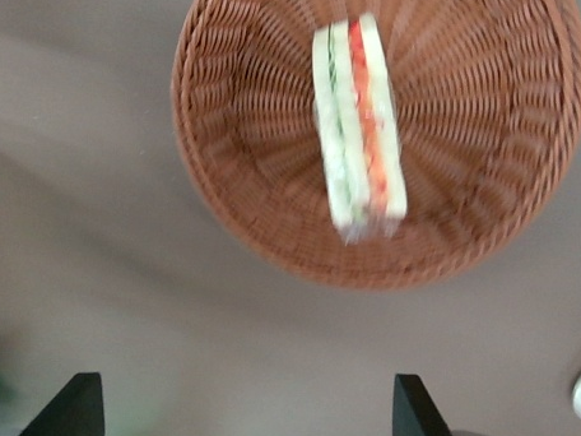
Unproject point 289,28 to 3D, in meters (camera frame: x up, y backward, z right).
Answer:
(0.146, -0.382, -0.001)

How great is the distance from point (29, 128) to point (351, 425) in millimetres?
461

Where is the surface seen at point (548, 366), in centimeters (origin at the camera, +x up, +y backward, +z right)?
(-14.9, -49.3, 25.9)

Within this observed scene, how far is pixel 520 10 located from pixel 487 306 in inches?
10.48

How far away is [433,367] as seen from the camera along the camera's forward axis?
513mm

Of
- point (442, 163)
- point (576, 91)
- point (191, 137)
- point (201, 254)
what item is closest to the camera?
point (576, 91)

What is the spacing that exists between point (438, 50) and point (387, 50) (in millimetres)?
38

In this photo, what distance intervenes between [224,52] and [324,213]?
0.527 ft

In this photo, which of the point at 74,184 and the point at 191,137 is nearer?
the point at 191,137

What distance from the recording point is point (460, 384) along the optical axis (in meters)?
0.52

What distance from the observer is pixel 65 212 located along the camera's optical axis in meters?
0.49

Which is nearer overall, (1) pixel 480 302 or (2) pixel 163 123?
(2) pixel 163 123

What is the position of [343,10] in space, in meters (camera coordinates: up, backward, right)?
(0.155, -0.371, 0.040)

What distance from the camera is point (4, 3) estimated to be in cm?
41.0

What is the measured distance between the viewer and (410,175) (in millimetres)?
422

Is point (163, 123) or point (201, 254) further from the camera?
point (201, 254)

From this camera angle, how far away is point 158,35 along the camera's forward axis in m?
0.40

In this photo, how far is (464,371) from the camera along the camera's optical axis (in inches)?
20.07

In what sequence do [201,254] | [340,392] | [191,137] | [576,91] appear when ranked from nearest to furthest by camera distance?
1. [576,91]
2. [191,137]
3. [201,254]
4. [340,392]

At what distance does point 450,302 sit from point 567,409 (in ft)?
0.60

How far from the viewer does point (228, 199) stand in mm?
417

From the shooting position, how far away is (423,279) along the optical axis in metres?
0.41

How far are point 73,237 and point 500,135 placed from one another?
0.41 meters
